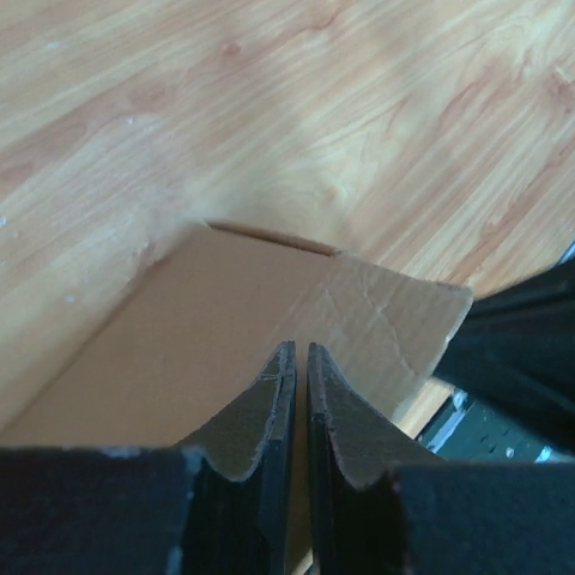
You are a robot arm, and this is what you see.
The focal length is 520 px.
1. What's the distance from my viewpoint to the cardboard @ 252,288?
That's 20.6 cm.
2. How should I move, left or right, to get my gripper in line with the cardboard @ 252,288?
Left, judging by the image.
